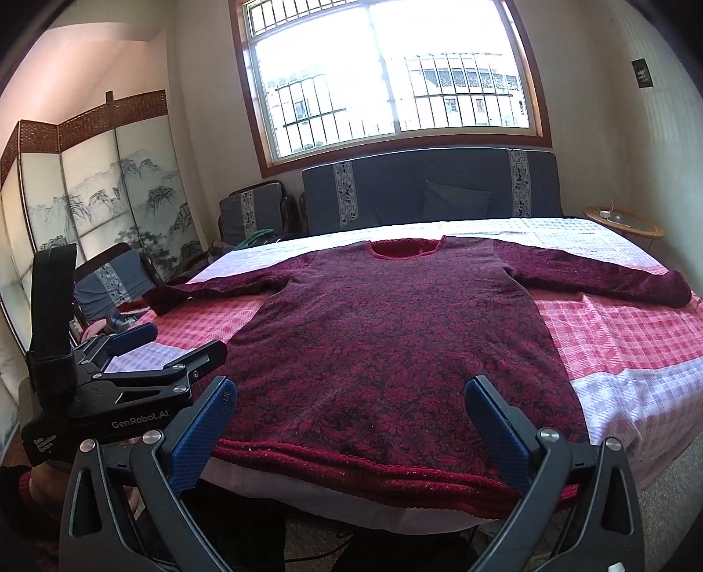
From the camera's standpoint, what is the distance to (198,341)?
1.229 ft

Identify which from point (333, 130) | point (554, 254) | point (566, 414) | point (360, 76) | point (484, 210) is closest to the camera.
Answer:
point (566, 414)

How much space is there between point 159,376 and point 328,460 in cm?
13.1

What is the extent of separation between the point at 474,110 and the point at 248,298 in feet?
5.947

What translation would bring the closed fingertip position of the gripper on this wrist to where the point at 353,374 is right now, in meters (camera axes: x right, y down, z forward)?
(0.002, 0.028, 0.105)

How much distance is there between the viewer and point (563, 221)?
0.553 m

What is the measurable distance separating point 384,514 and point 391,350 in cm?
14.9

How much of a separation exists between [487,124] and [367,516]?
1972 mm

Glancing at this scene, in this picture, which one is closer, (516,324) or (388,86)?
(516,324)

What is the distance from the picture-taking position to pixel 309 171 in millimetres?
1533

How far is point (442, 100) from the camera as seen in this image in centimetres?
136.4

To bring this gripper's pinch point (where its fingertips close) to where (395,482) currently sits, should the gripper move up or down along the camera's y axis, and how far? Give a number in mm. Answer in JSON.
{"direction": "down", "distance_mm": 74}

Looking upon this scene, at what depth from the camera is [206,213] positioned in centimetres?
206.1

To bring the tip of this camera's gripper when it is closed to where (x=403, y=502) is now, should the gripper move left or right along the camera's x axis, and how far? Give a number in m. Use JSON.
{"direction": "right", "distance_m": 0.032}

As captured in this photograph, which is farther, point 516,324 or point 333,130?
point 333,130

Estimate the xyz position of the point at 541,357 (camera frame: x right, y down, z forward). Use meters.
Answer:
(0.184, 0.054, 0.211)

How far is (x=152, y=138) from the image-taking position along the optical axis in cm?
145.9

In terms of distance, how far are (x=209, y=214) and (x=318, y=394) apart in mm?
2382

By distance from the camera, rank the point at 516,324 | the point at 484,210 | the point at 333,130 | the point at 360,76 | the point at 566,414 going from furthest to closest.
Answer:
the point at 333,130, the point at 360,76, the point at 484,210, the point at 516,324, the point at 566,414

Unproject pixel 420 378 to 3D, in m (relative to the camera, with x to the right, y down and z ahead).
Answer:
(0.058, 0.064, 0.214)

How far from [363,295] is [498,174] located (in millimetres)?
1255

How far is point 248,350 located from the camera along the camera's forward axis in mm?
295

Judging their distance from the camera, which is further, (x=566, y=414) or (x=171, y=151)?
(x=171, y=151)

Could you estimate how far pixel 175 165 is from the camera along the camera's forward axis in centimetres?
171.2

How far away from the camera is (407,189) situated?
135.8 cm

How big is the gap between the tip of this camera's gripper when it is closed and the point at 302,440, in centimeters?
9.1

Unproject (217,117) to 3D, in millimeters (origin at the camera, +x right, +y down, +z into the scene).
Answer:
(-1064, -1470, 1613)
